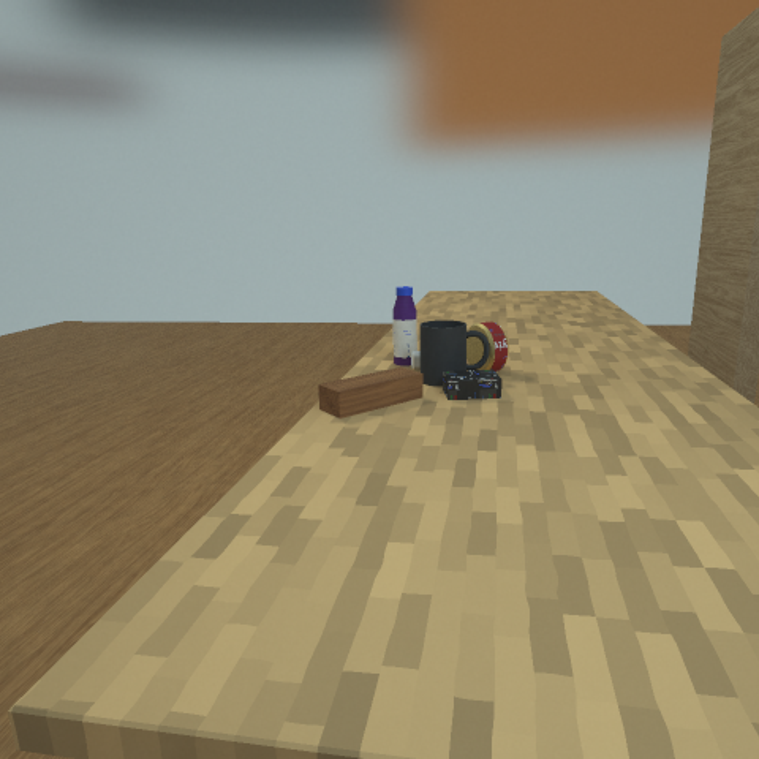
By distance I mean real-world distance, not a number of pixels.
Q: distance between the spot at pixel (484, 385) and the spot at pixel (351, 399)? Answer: 19.7cm
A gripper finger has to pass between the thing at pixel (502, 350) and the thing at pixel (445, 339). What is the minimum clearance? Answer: 1.1cm
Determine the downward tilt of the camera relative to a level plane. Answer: 15 deg
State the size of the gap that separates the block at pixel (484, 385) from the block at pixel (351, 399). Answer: 3.4cm
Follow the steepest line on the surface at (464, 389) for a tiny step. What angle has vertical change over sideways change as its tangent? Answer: 90 deg
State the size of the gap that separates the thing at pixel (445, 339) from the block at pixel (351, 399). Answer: 4.9cm
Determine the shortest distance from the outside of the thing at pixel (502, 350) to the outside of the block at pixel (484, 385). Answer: 5.8cm
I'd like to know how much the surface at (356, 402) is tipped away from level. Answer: 90 deg
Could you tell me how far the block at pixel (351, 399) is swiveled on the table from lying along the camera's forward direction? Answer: 54 deg
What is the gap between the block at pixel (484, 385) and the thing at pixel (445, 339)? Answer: 1.7cm
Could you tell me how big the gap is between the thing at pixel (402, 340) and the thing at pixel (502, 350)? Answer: 9.3cm
